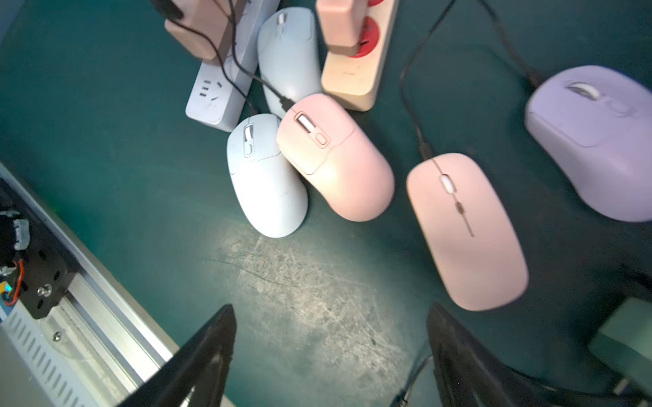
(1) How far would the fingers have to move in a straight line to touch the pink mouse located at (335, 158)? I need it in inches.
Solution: 4.5
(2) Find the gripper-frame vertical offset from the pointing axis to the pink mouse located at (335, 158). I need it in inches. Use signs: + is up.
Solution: 1.2
